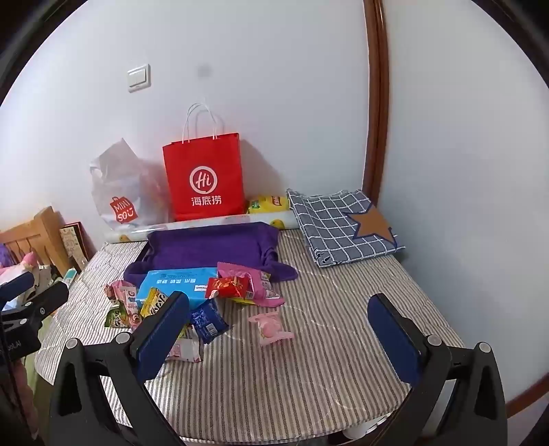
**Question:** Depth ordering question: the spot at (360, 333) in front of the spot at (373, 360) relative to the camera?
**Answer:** no

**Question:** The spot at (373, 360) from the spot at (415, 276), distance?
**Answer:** 38.2cm

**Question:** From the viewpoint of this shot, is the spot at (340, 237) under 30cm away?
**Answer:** no

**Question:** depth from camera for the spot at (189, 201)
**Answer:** 59.7cm

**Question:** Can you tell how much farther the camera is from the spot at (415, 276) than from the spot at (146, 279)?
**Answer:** 19.3cm

